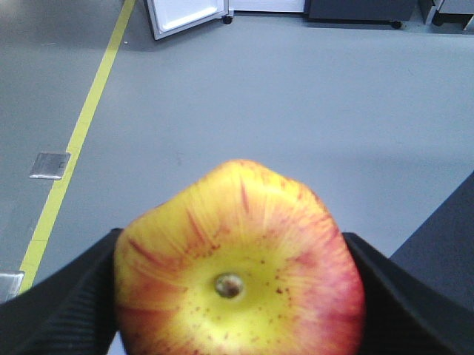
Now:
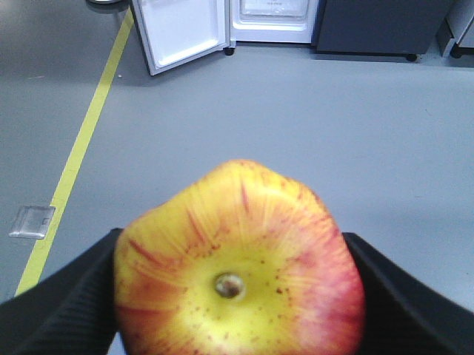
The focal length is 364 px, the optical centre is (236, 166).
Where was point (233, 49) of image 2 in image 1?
[231, 18]
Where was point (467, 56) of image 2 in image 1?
[448, 24]
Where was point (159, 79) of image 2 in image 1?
[162, 45]
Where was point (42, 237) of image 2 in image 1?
[59, 178]
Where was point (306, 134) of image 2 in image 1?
[298, 91]
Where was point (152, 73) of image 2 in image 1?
[156, 37]
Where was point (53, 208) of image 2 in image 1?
[69, 154]
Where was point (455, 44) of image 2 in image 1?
[436, 11]
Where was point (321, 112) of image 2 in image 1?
[312, 73]
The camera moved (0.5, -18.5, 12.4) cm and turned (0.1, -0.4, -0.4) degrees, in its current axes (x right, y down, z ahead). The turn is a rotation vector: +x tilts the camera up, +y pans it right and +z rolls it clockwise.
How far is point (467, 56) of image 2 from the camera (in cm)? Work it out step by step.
In image 1: (448, 24)
Lens distortion: small
With the camera's turn undone = (448, 24) rotated by (-0.1, 0.4, 0.4) degrees = (452, 26)
Parallax in y = 26 - 56 = -30 px
Pixels from centre = 26 - 166 = -140 px
Depth = (focal length * move down - pixels from centre * move ahead) / parallax = (364 * (-18.5) - (-140) * 12.4) / (-30) = (-6734 - (-1736)) / (-30) = -4998 / (-30) = 166.6 cm
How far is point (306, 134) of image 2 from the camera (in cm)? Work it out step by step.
In image 1: (298, 91)
Lens distortion: small
With the camera's turn undone = (298, 91) rotated by (-0.1, 0.4, 0.4) degrees = (301, 92)
Parallax in y = 92 - 134 = -42 px
Pixels from centre = 92 - 166 = -74 px
Depth = (focal length * move down - pixels from centre * move ahead) / parallax = (364 * (-18.5) - (-74) * 12.4) / (-42) = (-6734 - (-917.6)) / (-42) = -5816.4 / (-42) = 138.5 cm
